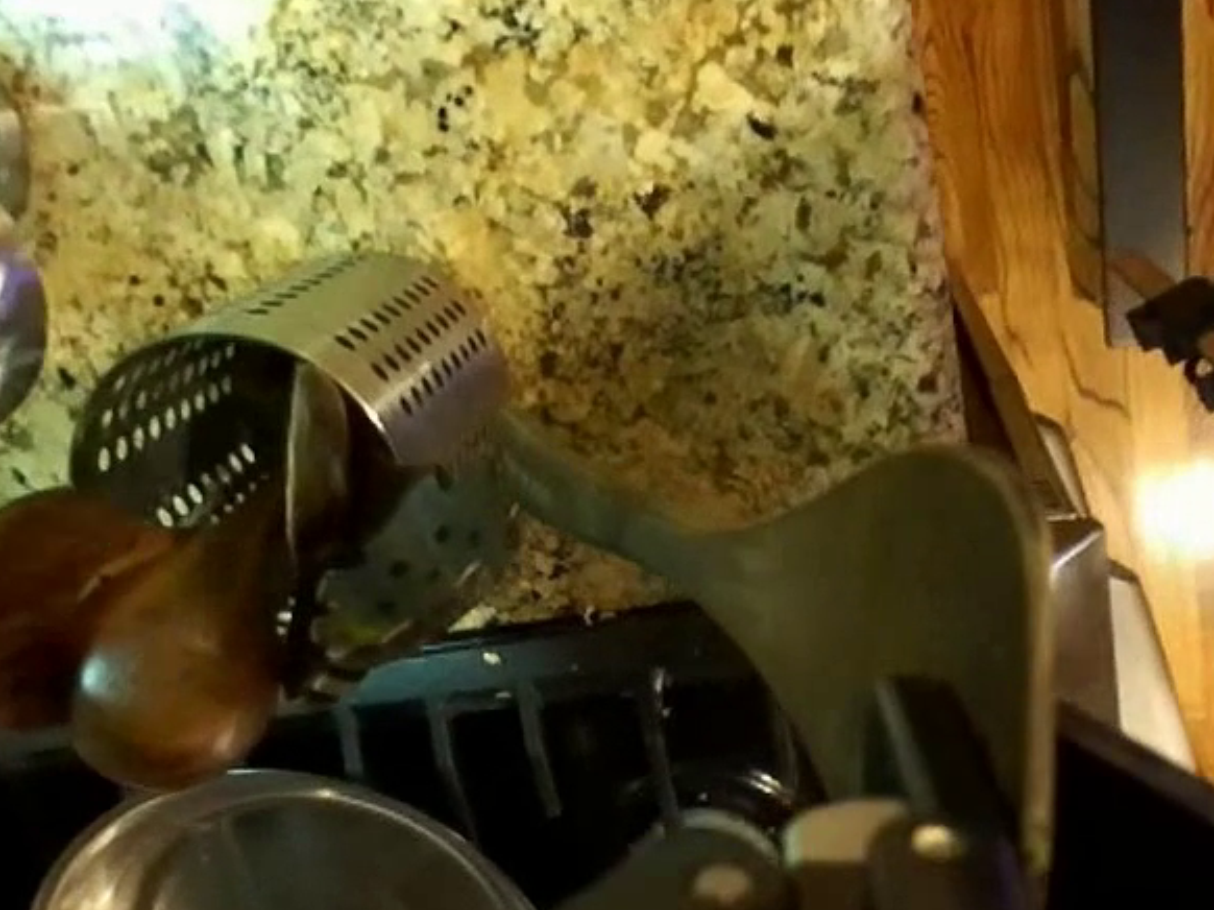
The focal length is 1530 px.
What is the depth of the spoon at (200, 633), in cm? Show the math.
Actual span ≈ 6.0 cm
Edge pixels: (98, 623), (281, 642)
Span in the image = √((281 − 98)² + (642 − 623)²) = 184 px
Distance = focal length × actual span ÷ span in the image = 1530 × 6.0 ÷ 184 = 49.9 cm
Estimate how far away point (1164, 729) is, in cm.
81.4
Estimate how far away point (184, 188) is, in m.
0.668
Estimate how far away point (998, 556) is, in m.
0.158
